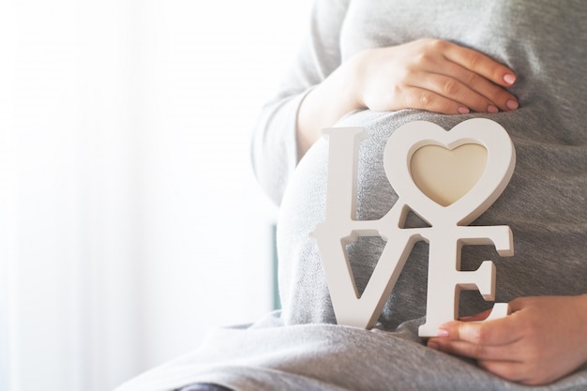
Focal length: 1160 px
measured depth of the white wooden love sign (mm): 940
